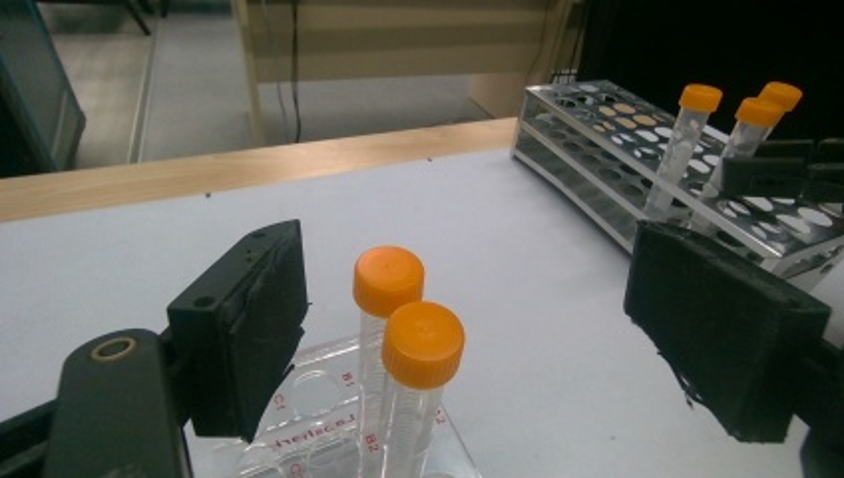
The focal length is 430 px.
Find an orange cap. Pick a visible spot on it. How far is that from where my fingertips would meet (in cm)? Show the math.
Where the fingertips would meet: pixel (460, 246), depth ~ 11.2 cm
Orange cap: pixel (422, 333), depth ~ 11.0 cm
Ahead = object depth - fingertip depth = 11.0 - 11.2 = -0.2 cm
Right of the fingertips ~ -1.0 cm
Down from the fingertips ~ 2.2 cm
Distance = sqrt(ahead**2 + right**2 + down**2) = sqrt((-0.2)**2 + (-1.0)**2 + 2.2**2) = 2.4 cm
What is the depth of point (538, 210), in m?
0.374
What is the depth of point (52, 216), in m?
0.308
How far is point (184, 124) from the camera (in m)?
1.893
